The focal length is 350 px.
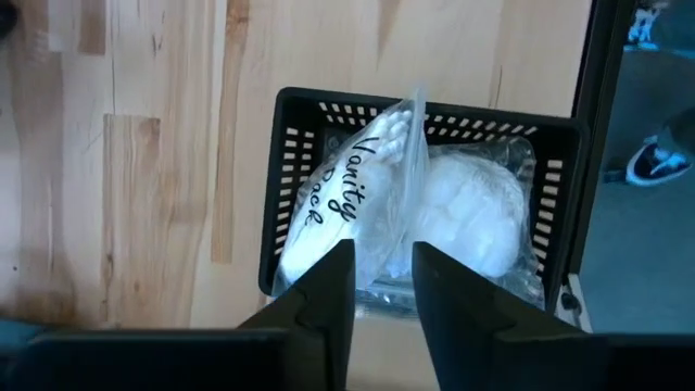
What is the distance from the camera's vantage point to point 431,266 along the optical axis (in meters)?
0.08

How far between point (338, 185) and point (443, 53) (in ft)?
0.40

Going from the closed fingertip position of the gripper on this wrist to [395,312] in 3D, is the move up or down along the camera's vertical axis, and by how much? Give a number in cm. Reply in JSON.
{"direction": "down", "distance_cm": 3.3}

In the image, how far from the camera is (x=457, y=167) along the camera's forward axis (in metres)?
0.18

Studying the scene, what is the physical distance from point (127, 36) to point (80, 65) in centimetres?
4.1

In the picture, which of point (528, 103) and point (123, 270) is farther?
point (123, 270)

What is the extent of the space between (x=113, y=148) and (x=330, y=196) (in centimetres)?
18.7

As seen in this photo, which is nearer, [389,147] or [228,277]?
[389,147]

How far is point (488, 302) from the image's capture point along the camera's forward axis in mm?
65

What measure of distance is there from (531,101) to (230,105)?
0.648 ft

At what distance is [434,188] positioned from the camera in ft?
0.57

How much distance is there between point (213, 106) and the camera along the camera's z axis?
0.793 feet

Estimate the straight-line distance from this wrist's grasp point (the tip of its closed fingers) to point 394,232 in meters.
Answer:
0.05

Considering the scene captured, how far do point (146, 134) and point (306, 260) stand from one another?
170 mm

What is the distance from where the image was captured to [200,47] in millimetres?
237

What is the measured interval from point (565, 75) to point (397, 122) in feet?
0.42

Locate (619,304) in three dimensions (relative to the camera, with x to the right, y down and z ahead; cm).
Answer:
(77.0, 30.2, 99.3)

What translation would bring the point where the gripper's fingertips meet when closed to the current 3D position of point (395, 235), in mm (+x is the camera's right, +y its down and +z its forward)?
(10, -3, 48)

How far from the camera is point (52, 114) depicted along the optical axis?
0.25 meters

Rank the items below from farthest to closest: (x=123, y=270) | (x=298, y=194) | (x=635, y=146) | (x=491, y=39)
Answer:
(x=635, y=146), (x=123, y=270), (x=491, y=39), (x=298, y=194)

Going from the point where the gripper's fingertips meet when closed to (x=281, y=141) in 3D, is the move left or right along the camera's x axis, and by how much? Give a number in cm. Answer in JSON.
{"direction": "left", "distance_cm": 4.6}

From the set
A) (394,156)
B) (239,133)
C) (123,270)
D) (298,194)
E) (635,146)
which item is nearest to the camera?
(394,156)

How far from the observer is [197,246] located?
25.6 cm

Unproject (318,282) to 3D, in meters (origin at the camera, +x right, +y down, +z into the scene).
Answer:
(-0.007, 0.018, 0.074)

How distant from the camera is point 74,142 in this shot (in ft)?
0.84

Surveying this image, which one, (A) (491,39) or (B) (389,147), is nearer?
(B) (389,147)

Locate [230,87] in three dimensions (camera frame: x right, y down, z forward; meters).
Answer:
(-0.081, -0.076, 0.239)
